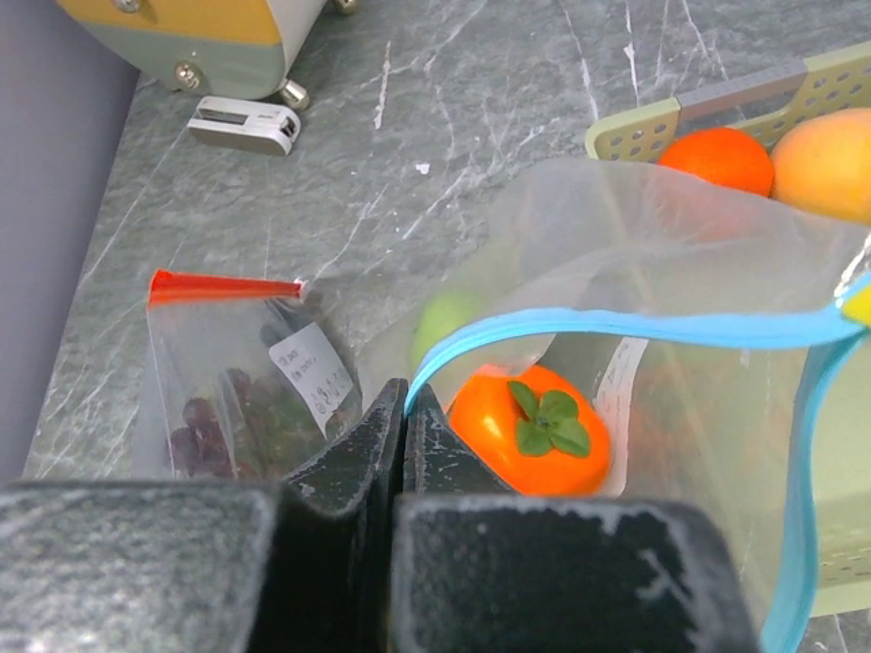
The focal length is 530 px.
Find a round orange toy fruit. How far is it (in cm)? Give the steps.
Location: (721, 155)
Opposite edges: (676, 140), (773, 172)
Apparent size = √((773 - 676)² + (172 - 140)²) = 102 px
True size ≈ 6.4 cm
Distance from the camera = focal length × true size / apparent size = 530 × 6.4 / 102 = 33.3 cm
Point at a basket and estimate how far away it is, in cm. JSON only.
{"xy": [830, 82], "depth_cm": 34.3}
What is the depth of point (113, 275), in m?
0.486
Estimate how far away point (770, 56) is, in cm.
43.2
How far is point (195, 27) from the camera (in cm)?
42.1
